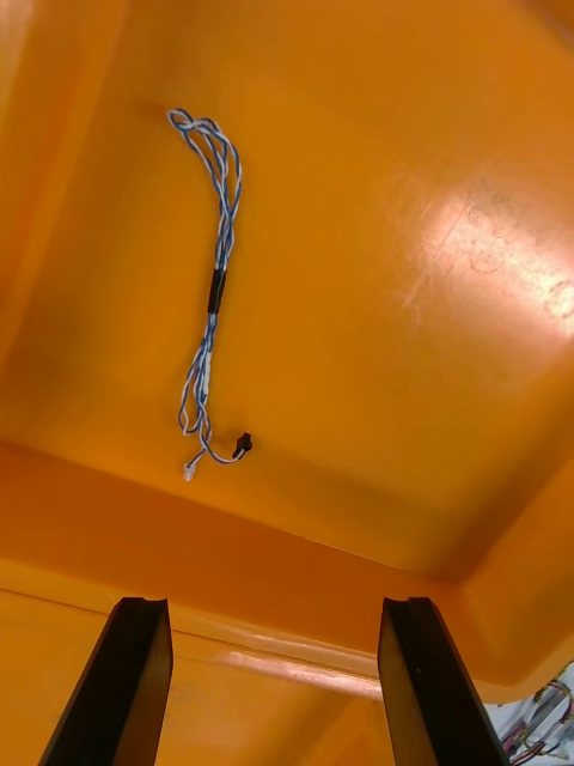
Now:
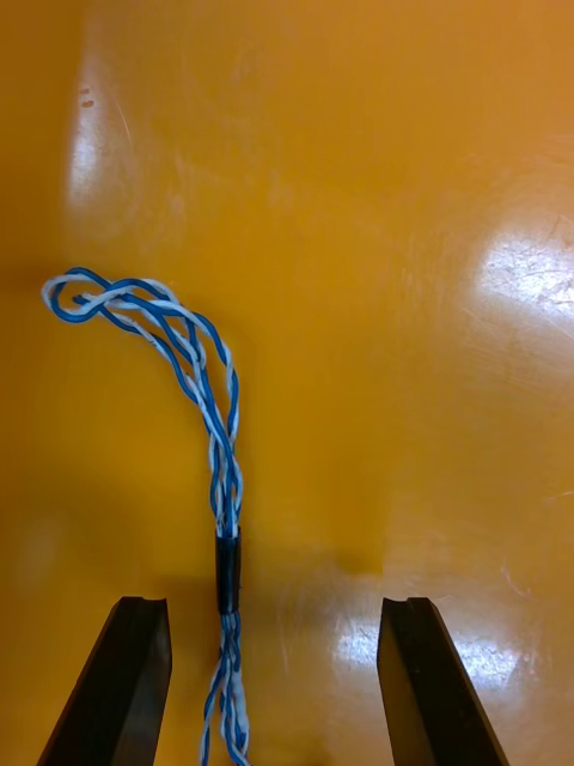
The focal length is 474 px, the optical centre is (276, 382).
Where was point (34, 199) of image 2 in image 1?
[159, 65]
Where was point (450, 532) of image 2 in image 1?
[332, 297]
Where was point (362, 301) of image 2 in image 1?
[310, 159]
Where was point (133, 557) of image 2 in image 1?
[167, 275]
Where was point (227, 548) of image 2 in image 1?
[219, 276]
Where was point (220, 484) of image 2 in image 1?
[221, 241]
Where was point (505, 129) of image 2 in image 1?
[393, 87]
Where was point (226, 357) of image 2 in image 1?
[239, 172]
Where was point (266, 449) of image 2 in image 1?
[248, 229]
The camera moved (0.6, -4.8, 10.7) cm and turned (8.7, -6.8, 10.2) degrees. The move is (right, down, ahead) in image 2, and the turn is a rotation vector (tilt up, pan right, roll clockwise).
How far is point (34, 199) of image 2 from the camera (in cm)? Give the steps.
Same point in image 1: (159, 65)
Lens distortion: small
With the camera's turn undone = (159, 65) rotated by (-8.7, 6.8, -10.2) degrees = (182, 184)
Disparity in x = 182 − 34 = 148 px
Pixels from centre = 182 − 276 = -94 px
Depth = (focal length × move right − pixels from centre × move ahead) / disparity = (474 × 0.6 − (-94) × 10.7) / 148 = (284.4 − (-1005.8)) / 148 = 1290.2 / 148 = 8.7 cm
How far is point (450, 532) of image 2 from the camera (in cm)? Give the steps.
Same point in image 1: (332, 297)
Lens distortion: small
With the camera's turn undone = (332, 297) rotated by (-8.7, 6.8, -10.2) degrees = (379, 355)
Disparity in y = 355 − 532 = -177 px
Pixels from centre = 355 − 382 = -27 px
Depth = (focal length × move down − pixels from centre × move ahead) / disparity = (474 × (-4.8) − (-27) × 10.7) / (-177) = (-2275.2 − (-288.9)) / (-177) = -1986.3 / (-177) = 11.2 cm
